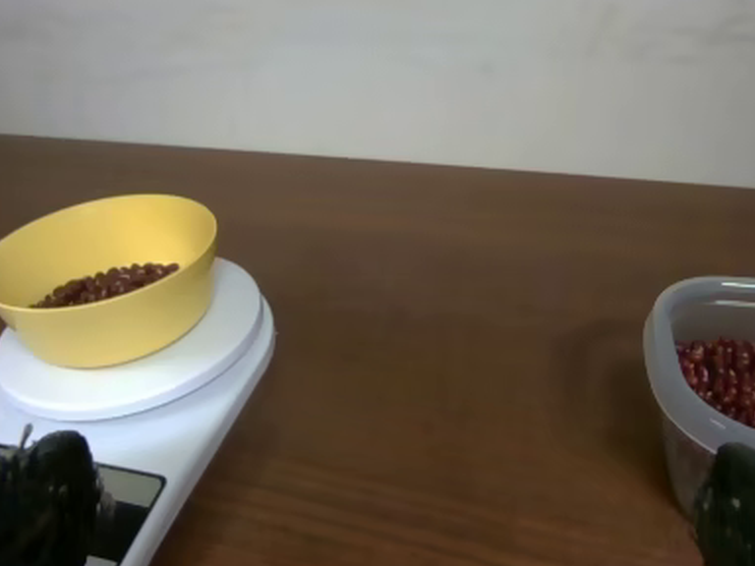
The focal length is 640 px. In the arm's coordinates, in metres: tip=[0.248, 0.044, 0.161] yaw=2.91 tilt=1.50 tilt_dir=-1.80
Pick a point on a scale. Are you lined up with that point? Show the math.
Scale: pixel (156, 399)
Spot straight below the gripper: below the image
Gap right in the image ≈ -0.127 m
Gap up in the image ≈ 0.165 m
Image right, in the arm's axes = (cos(yaw), sin(yaw)) = (cos(2.91), sin(2.91)) = (-0.973, 0.230)
Image up, in the arm's axes = (-sin(yaw), cos(yaw)) = (-0.230, -0.973)
Move = gap right × image right + gap up × image up = -0.127 × (-0.973, 0.230) + 0.165 × (-0.230, -0.973) = (0.086, -0.190) m
Goal = tip + move = (0.248, 0.044) + (0.086, -0.190) = (0.334, -0.146) m
Distance to move = √(0.086² + (-0.190)²) = 0.209 m
Lined up (within 0.02 m)? 0.209 ≥ 0.02, so no
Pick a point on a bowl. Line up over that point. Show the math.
Bowl: pixel (99, 278)
Spot straight below the gripper: below the image
Gap right in the image ≈ -0.189 m
Gap up in the image ≈ 0.254 m
Image right, in the arm's axes = (cos(yaw), sin(yaw)) = (cos(2.91), sin(2.91)) = (-0.973, 0.230)
Image up, in the arm's axes = (-sin(yaw), cos(yaw)) = (-0.230, -0.973)
Move = gap right × image right + gap up × image up = -0.189 × (-0.973, 0.230) + 0.254 × (-0.230, -0.973) = (0.125, -0.291) m
Goal = tip + move = (0.248, 0.044) + (0.125, -0.291) = (0.373, -0.247) m
Distance to move = √(0.125² + (-0.291)²) = 0.317 m
Lined up to begin with (within 0.02 m)? 0.317 ≥ 0.02, so no
